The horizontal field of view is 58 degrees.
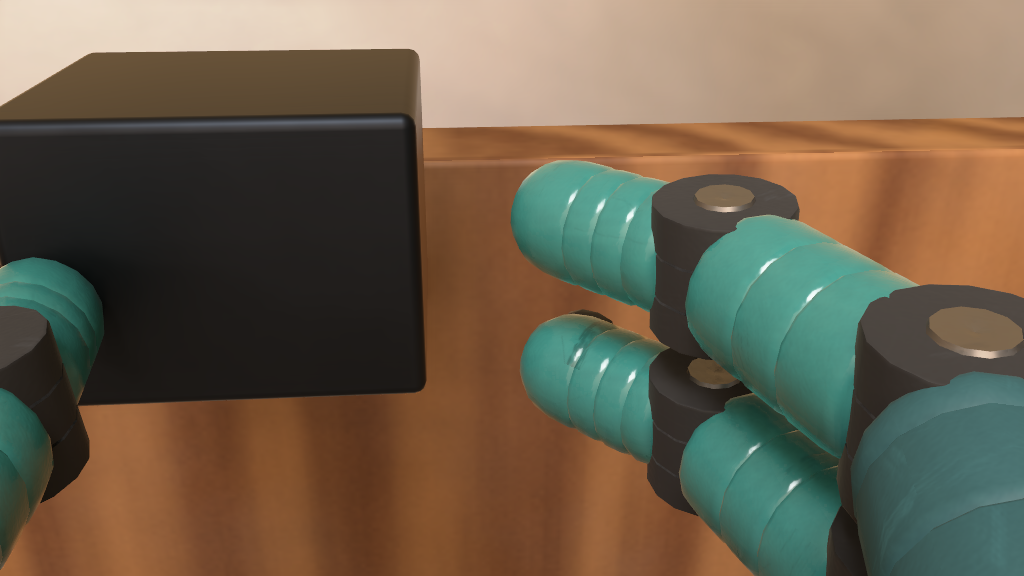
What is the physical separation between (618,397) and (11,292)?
0.078 meters

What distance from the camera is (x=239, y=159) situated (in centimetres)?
12.8

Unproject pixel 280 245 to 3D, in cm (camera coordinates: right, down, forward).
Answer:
(-3.3, -0.6, 13.4)

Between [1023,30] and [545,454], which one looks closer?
[545,454]

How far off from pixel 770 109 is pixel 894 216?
52.1cm

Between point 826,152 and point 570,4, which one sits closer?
point 826,152

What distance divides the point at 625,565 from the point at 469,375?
7.8 centimetres

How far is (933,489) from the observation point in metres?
0.062

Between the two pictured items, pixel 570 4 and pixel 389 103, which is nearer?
pixel 389 103

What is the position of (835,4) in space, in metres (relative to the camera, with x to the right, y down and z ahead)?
(0.240, -0.210, 0.691)

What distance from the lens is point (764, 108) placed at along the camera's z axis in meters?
0.721

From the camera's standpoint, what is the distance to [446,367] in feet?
0.768

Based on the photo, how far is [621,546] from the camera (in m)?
0.263

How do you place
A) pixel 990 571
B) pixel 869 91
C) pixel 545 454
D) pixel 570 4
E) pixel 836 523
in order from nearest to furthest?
1. pixel 990 571
2. pixel 836 523
3. pixel 545 454
4. pixel 570 4
5. pixel 869 91

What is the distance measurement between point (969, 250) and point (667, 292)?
16.0cm

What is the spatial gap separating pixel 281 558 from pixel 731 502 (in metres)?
0.184

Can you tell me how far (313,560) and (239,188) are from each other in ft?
0.510

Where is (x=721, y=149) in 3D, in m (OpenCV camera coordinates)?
(0.049, -0.033, 0.220)

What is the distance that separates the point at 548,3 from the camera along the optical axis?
675mm

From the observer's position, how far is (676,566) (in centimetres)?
26.8

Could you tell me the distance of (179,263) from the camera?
13.4 centimetres

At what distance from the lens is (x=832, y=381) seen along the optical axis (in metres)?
0.080

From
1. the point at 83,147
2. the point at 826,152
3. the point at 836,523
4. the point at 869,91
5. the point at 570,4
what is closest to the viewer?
the point at 836,523
